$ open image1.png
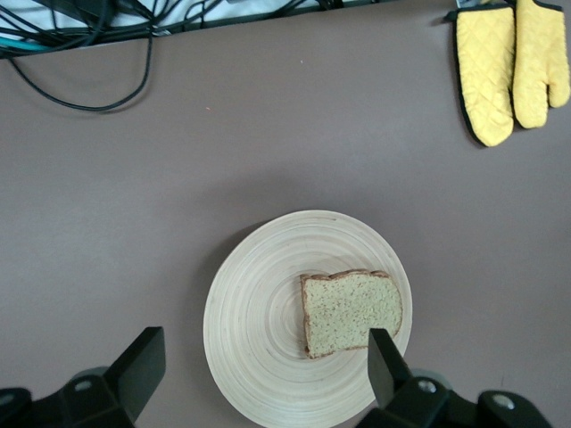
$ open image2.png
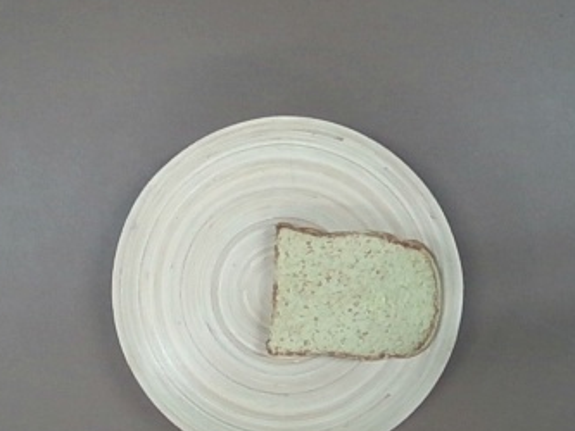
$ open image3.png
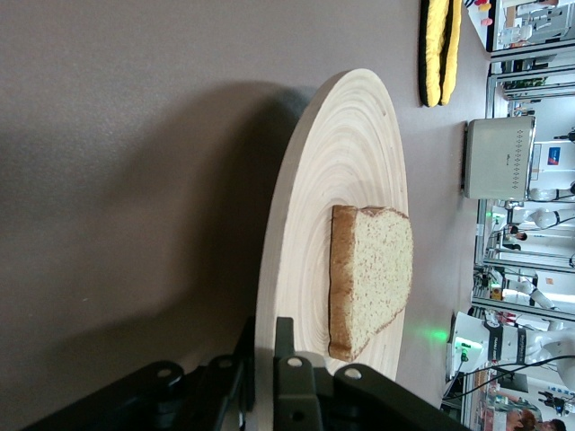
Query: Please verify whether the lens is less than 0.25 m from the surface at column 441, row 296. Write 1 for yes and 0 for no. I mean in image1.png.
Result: 0
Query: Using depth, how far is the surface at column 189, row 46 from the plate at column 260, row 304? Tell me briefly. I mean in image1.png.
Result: Looks like 0.357 m.
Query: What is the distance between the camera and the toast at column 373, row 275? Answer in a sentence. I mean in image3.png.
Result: The depth is 0.283 m.
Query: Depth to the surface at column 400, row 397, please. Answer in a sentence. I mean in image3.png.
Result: The depth is 0.100 m.
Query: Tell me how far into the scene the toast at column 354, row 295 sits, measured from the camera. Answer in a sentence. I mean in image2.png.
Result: The depth is 0.578 m.
